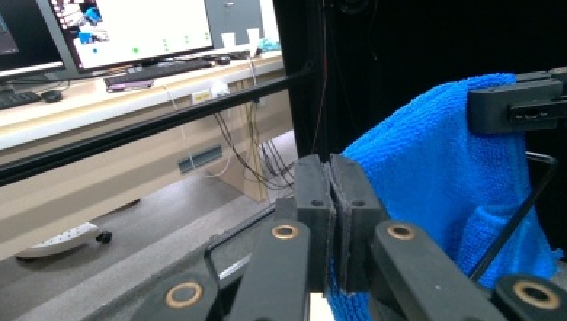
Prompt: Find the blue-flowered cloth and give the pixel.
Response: not visible

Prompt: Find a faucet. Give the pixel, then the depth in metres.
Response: not in view

Prompt: So how far away from us is the spot at pixel 564,218 in this picture? In metres, please. Digits only.
Response: 1.02

Prompt: At what distance from the camera does the spot at pixel 163,225 appear? In metres, please. Digits only.
Response: 1.66

Prompt: Locate the blue cloth and estimate the distance from the camera (metres).
Response: 436,180, 0.17 m

